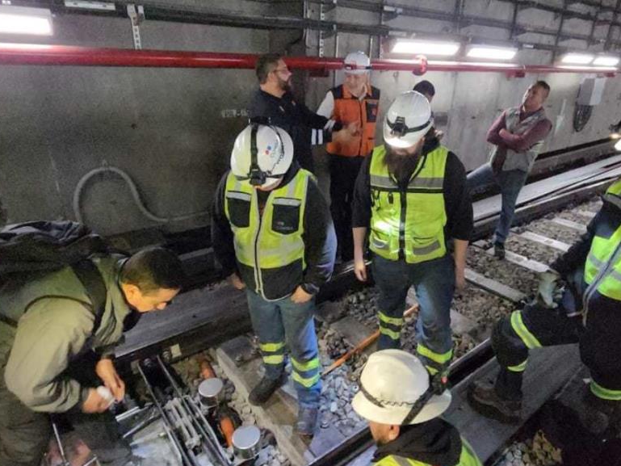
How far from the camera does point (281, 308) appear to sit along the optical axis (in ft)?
8.79

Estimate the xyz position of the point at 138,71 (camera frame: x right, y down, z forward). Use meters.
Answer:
(-1.93, -1.84, 4.43)

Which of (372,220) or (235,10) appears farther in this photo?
(235,10)

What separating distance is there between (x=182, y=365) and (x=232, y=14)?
12.2 feet

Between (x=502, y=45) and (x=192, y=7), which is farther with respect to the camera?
(x=502, y=45)

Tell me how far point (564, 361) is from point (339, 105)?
3.73 meters

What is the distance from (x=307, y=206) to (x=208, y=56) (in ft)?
6.99

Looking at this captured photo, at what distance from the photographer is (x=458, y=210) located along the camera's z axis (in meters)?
2.55

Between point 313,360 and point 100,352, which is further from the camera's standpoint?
point 313,360

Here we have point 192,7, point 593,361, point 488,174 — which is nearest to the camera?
point 593,361

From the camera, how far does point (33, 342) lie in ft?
5.65

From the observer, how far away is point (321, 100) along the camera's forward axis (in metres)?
5.44

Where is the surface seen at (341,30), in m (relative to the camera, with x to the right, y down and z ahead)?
(0.43, -2.72, 5.02)

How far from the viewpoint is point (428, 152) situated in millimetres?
2449

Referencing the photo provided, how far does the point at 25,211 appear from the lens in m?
4.32

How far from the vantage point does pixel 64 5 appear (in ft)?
10.9

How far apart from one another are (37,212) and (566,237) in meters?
7.43

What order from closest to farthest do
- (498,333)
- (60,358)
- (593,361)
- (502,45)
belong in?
(60,358), (593,361), (498,333), (502,45)

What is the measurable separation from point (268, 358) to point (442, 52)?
19.7ft

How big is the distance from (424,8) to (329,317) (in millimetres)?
5246

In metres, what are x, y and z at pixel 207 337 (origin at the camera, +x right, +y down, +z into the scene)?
(-0.96, 0.98, 3.64)

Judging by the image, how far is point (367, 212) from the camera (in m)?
2.92

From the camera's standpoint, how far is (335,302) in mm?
4298
